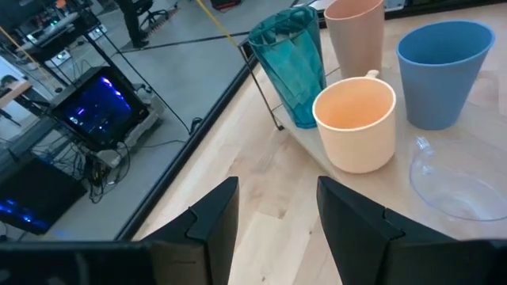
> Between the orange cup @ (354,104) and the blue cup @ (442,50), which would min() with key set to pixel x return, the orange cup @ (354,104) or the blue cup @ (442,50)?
The orange cup
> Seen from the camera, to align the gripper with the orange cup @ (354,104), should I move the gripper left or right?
Right
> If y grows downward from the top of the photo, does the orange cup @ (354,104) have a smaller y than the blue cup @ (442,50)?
No
